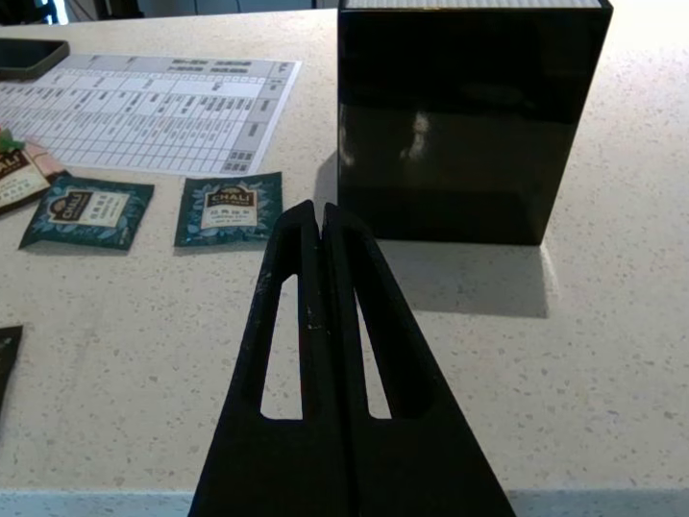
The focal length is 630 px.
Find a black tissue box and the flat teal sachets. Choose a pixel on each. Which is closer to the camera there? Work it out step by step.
Black tissue box: at (471, 86), depth ~ 33.6 cm
Flat teal sachets: at (228, 209), depth ~ 44.1 cm
Comparison: 33.6 < 44.1
Closer to the camera: black tissue box
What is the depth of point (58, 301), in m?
0.390
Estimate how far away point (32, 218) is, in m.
0.446
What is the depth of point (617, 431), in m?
0.299
